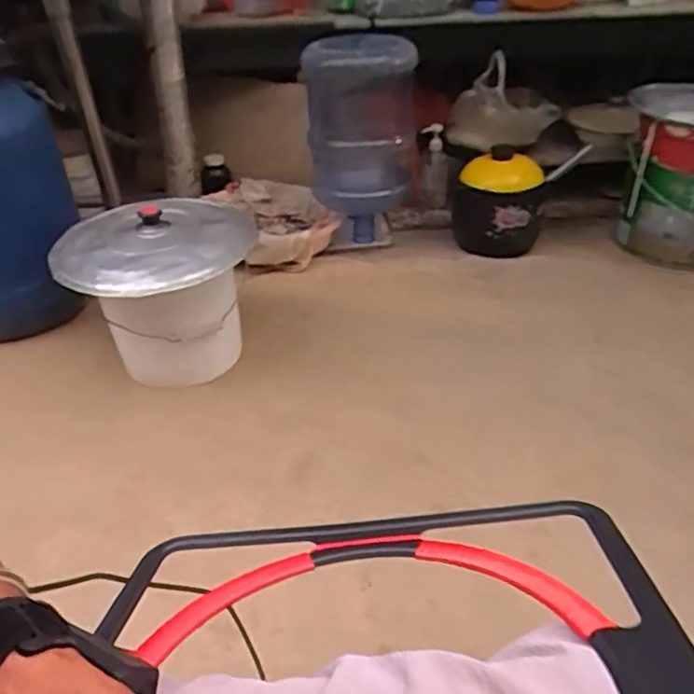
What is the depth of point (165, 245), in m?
1.081
